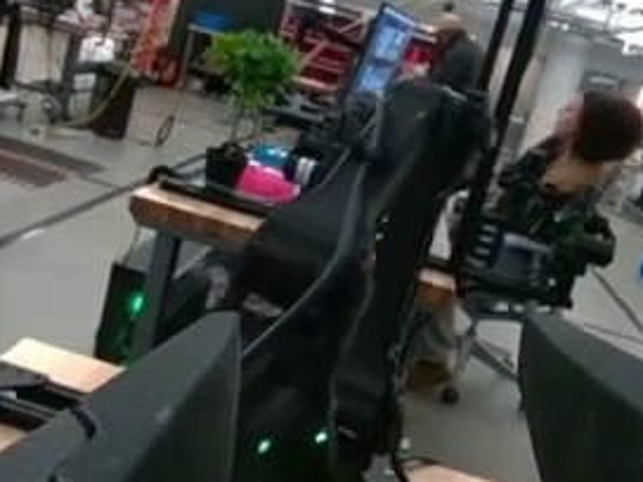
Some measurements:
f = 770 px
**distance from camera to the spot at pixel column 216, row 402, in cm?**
approx. 8.6 centimetres

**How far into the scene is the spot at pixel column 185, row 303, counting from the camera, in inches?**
approx. 89.3 inches

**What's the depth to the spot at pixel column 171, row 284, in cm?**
approx. 204.1 centimetres

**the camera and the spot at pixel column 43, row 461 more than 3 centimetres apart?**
yes

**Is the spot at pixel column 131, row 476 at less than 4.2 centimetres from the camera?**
no

